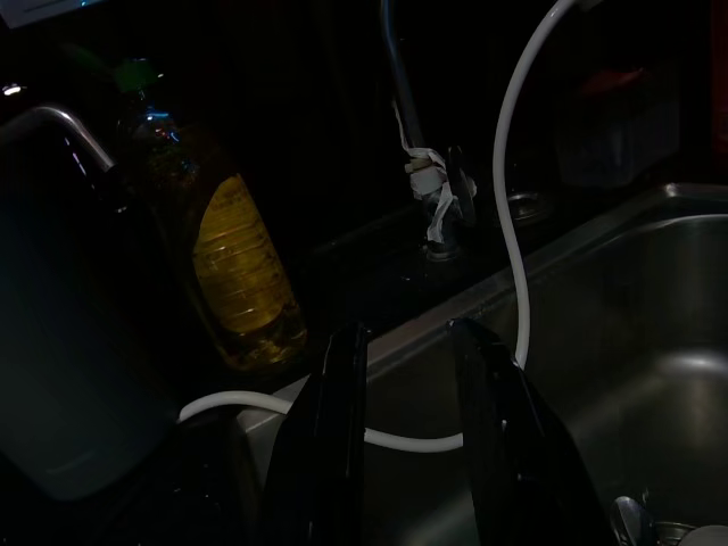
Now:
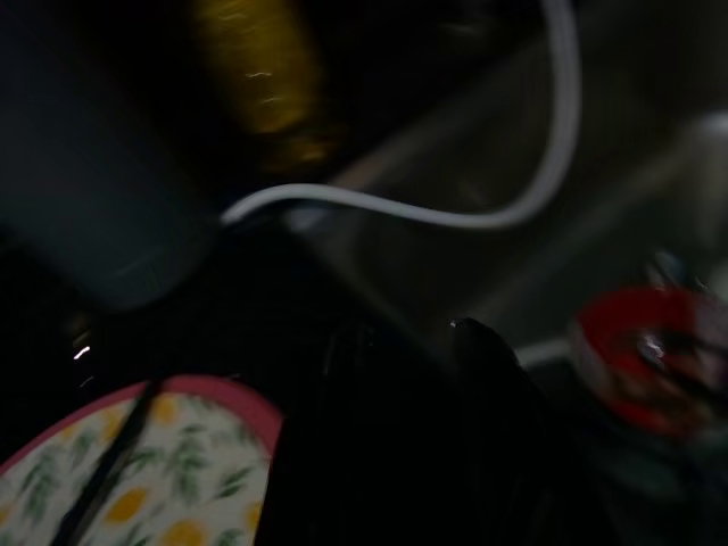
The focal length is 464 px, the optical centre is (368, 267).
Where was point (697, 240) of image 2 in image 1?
[666, 489]
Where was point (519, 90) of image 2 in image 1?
[477, 319]
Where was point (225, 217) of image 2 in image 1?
[182, 414]
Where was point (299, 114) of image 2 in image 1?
[268, 323]
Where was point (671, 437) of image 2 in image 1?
out of view
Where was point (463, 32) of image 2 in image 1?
[436, 257]
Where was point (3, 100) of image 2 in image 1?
out of view
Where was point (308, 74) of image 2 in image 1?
[281, 291]
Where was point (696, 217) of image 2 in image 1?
[668, 461]
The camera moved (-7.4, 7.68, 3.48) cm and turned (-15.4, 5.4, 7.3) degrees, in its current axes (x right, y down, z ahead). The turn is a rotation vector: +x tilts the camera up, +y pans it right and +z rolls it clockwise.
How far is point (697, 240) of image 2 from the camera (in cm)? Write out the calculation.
Match in image 1: (666, 489)
Lens distortion: small
Without the rotation = (666, 489) rotated by (15.4, -5.4, -7.3) degrees = (604, 312)
Parallax in x = 604 − 697 = -93 px
Pixels from centre = 604 − 368 = 236 px
Depth = (focal length × move right − pixels from centre × move ahead) / parallax = (464 × (-7.4) − 236 × 3.48) / (-93) = (-3433.6 − 821.28) / (-93) = -4254.88 / (-93) = 45.8 cm
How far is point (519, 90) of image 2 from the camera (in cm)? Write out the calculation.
Match in image 1: (477, 319)
Lens distortion: small
Without the rotation = (477, 319) rotated by (15.4, -5.4, -7.3) degrees = (430, 182)
Parallax in y = 182 − 90 = 92 px
Pixels from centre = 182 − 267 = -85 px
Depth = (focal length × move down − pixels from centre × move ahead) / parallax = (464 × 7.68 − (-85) × 3.48) / 92 = (3563.52 − (-295.8)) / 92 = 3859.32 / 92 = 41.9 cm
